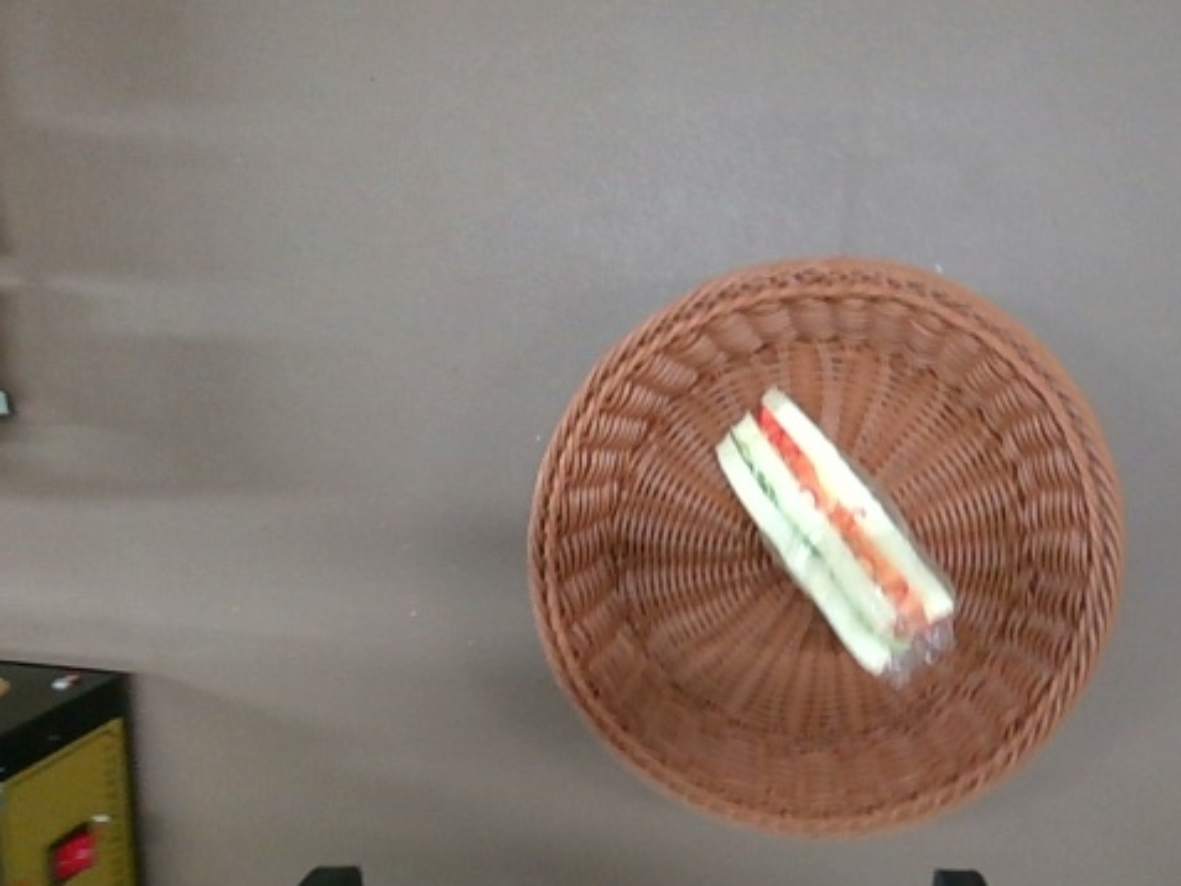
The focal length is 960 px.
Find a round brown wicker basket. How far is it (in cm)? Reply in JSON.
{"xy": [644, 689], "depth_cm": 52.7}
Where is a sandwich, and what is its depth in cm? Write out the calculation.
Position in the image: (835, 538)
Edges: (786, 571), (881, 499)
Size in the image = √((881 − 786)² + (571 − 499)²) = 119 px
True size ≈ 5.3 cm
Distance from the camera = focal length × true size ÷ size in the image = 960 × 5.3 ÷ 119 = 42.8 cm
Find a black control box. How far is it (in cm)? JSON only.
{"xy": [30, 847], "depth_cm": 48.6}
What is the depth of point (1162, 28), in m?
0.465
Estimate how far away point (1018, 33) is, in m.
0.468
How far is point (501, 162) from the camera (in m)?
0.492
